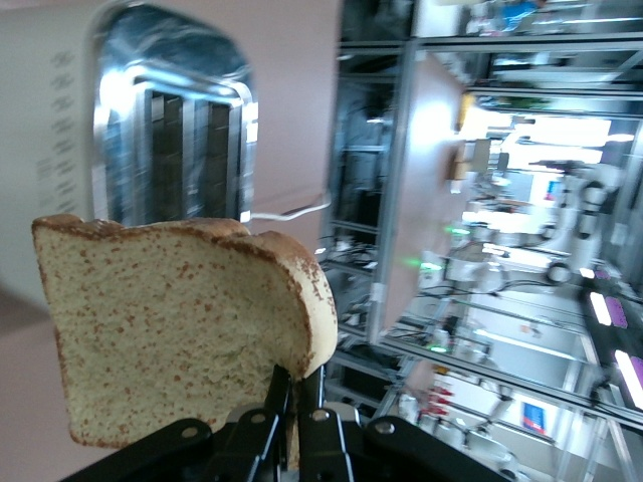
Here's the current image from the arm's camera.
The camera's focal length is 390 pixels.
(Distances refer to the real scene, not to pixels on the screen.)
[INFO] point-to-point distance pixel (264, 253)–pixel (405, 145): 1372 mm.
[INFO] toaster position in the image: (171, 151)
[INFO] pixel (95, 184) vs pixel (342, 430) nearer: Pixel (342, 430).
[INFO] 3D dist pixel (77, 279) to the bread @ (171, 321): 47 mm.
